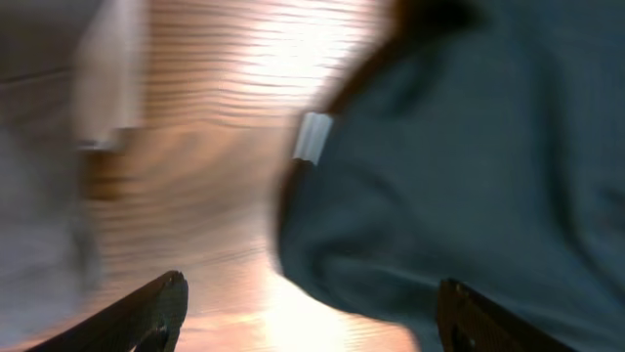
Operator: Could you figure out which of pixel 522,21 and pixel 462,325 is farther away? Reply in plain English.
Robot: Pixel 522,21 lies farther out.
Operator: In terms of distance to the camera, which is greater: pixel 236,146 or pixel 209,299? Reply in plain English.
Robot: I think pixel 209,299.
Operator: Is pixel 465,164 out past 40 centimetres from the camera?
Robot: No.
